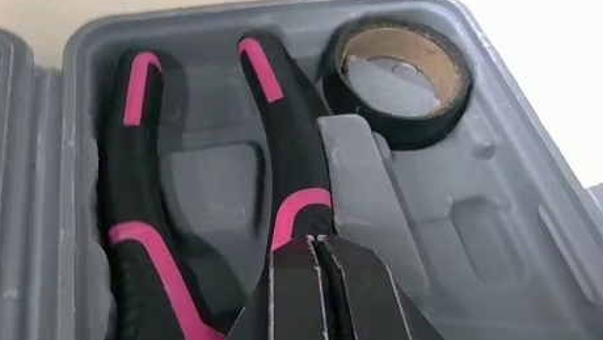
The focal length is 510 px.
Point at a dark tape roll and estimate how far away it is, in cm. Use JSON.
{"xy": [410, 125], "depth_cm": 12.8}
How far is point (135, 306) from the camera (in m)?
0.102
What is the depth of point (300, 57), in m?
0.148
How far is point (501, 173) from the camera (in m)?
0.123
